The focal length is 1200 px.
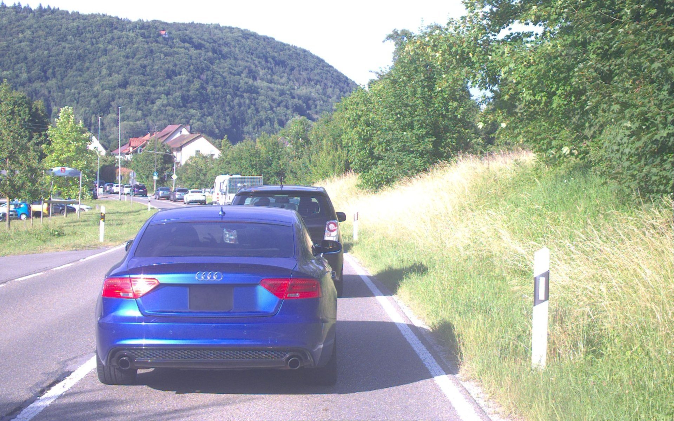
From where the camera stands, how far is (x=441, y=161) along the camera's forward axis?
5757 centimetres

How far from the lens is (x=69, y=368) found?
33.6ft

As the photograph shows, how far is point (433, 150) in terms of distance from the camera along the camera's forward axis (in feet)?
189

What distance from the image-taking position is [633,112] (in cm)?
1747

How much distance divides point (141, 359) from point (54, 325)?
539 centimetres

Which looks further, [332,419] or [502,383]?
[502,383]

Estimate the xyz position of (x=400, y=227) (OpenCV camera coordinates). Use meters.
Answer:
(1.80, 0.59, 32.93)

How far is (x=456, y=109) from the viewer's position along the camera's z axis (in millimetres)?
57724

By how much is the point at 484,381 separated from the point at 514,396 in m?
1.04

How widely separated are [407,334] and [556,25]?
16743 millimetres

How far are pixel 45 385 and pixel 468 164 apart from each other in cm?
4015

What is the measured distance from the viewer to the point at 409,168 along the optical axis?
5680cm

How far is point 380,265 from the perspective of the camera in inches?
973

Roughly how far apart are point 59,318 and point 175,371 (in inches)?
241

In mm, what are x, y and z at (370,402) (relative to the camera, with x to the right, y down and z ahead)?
(259, 1413, 8694)

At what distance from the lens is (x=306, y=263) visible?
8.70 m

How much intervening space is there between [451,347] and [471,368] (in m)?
1.48

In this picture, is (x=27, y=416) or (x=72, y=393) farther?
(x=72, y=393)

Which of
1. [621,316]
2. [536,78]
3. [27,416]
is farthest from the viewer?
[536,78]

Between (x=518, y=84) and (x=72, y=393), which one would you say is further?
(x=518, y=84)

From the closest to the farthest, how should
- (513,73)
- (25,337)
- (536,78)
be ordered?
1. (25,337)
2. (513,73)
3. (536,78)

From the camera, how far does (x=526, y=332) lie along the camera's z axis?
11.4 metres

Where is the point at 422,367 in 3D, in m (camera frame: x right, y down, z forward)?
(0.76, 1.40, 10.53)
